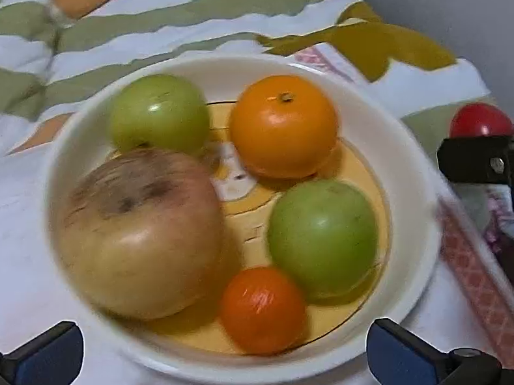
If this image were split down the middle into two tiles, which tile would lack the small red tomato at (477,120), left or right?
left
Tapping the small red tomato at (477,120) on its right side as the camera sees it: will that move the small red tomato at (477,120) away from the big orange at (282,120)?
no
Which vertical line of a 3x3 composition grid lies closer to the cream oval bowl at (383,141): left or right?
right
